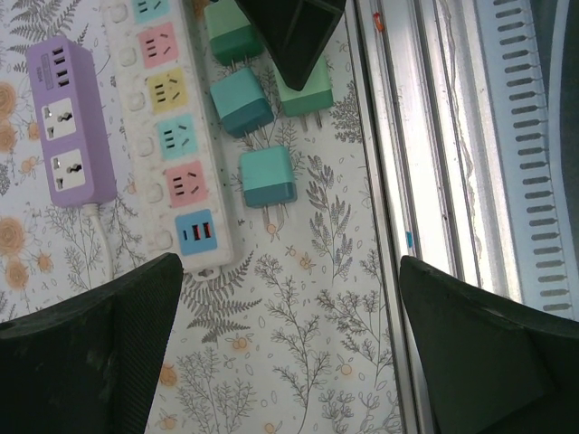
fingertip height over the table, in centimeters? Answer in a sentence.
The tool tip's height over the table is 16.0 centimeters.
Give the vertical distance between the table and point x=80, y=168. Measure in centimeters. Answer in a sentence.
Point x=80, y=168 is 2.9 centimeters above the table.
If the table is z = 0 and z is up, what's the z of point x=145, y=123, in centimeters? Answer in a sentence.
Measured up from the table, point x=145, y=123 is at 3.0 centimeters.
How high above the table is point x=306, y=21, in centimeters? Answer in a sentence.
Point x=306, y=21 is 9.4 centimeters above the table.
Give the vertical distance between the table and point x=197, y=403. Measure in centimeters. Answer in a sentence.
Measured up from the table, point x=197, y=403 is at 0.0 centimeters.
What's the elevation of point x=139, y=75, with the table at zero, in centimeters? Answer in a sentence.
Measured up from the table, point x=139, y=75 is at 3.0 centimeters.
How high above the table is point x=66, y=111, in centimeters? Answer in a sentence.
Relative to the table, the height of point x=66, y=111 is 3.1 centimeters.
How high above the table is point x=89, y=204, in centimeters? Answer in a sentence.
Relative to the table, the height of point x=89, y=204 is 1.6 centimeters.
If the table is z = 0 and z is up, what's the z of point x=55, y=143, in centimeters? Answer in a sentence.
Relative to the table, the height of point x=55, y=143 is 3.1 centimeters.
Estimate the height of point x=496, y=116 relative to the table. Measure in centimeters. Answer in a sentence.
Point x=496, y=116 is 0.0 centimeters above the table.
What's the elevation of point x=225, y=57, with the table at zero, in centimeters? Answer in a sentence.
Measured up from the table, point x=225, y=57 is at 1.6 centimeters.
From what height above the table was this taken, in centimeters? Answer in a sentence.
The lens's height over the table is 30.6 centimeters.
